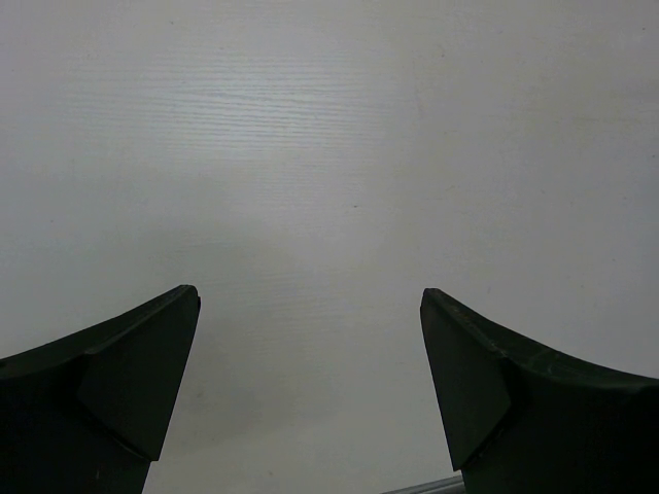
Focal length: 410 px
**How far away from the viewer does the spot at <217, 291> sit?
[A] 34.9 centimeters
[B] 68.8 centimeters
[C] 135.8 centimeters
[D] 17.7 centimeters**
A

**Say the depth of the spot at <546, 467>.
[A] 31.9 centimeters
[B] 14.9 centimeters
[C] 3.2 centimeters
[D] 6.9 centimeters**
D

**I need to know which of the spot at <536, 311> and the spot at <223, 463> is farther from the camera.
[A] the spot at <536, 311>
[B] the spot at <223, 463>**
A

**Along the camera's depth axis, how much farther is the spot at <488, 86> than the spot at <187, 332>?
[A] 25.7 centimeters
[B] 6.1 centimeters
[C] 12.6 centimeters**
A

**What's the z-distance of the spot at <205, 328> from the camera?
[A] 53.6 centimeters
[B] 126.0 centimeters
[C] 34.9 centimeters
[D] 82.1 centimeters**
C

